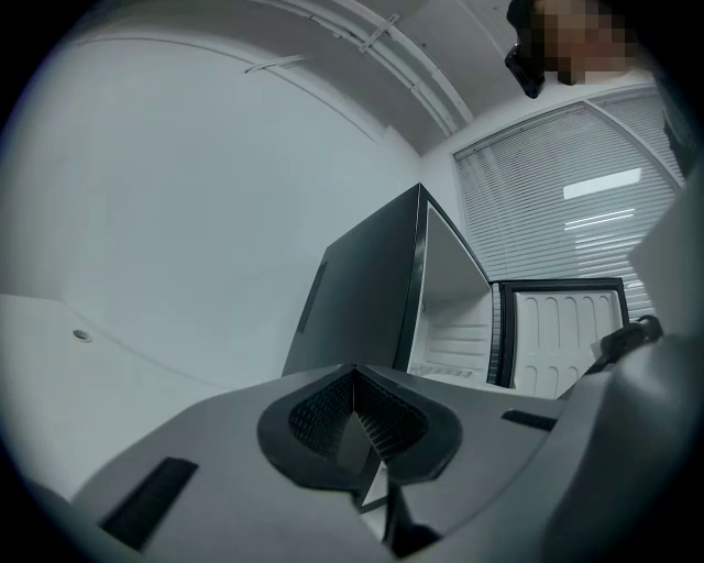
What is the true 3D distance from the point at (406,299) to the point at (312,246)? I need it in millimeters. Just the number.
430
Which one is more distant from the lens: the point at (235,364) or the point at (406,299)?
point at (235,364)
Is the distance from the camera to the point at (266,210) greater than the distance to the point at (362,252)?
yes
